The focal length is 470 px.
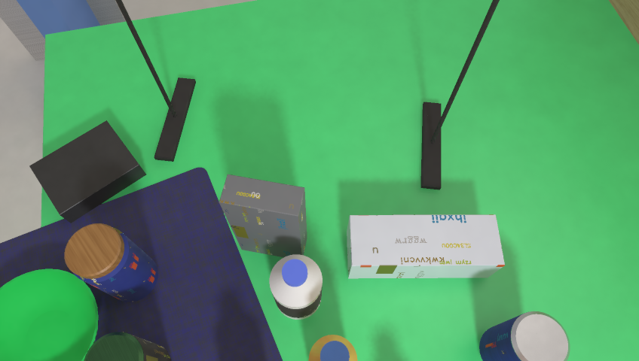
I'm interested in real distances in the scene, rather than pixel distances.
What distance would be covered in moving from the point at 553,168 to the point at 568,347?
329mm

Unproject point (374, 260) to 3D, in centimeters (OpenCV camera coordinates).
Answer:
(7.2, 10.6, 61.7)

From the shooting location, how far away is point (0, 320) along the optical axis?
625 millimetres

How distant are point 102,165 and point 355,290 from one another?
426 mm

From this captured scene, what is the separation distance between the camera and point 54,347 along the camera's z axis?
62.8 cm

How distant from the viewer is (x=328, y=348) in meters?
0.479

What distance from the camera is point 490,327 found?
2.113 ft

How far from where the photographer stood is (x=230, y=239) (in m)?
0.700

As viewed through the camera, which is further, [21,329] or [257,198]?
[21,329]

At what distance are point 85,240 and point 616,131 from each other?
2.709ft

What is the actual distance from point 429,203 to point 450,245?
0.114 metres

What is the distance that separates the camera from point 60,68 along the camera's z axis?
83.6cm

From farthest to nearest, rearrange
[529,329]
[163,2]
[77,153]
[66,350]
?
[163,2]
[77,153]
[66,350]
[529,329]

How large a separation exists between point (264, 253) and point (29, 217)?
4.005ft

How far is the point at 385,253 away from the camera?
24.47 inches

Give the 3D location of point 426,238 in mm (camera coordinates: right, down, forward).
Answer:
(144, 78, 631)

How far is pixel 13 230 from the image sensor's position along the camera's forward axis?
4.986 feet

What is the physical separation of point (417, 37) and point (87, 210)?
2.111ft

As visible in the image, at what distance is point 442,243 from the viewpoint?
24.73 inches

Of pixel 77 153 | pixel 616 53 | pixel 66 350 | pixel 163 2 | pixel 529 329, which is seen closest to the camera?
pixel 529 329

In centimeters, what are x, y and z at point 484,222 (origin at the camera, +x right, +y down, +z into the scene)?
(22.7, 5.7, 64.2)
